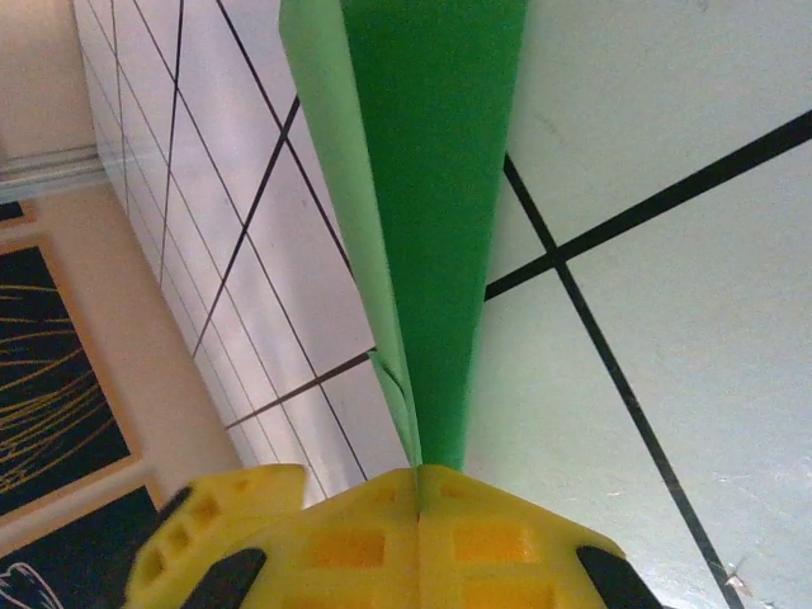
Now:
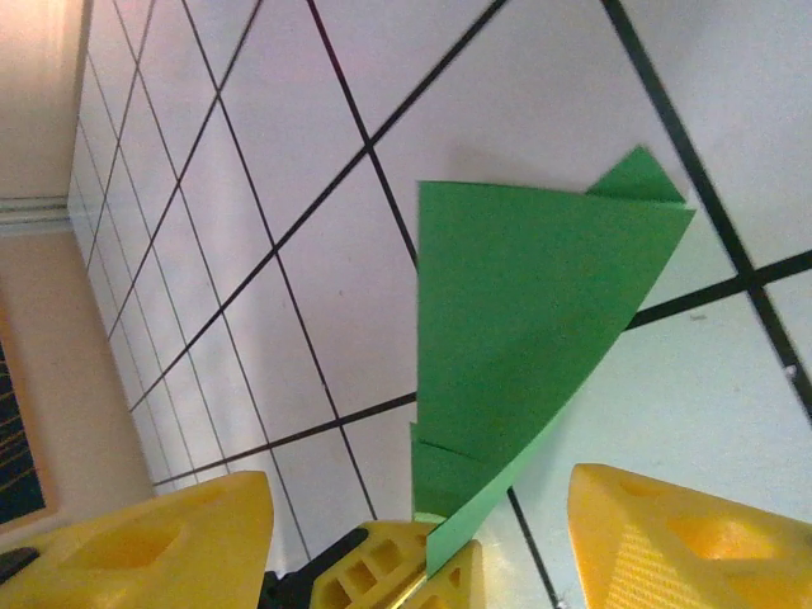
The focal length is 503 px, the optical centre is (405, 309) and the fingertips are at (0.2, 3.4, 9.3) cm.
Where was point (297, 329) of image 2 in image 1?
[321, 231]
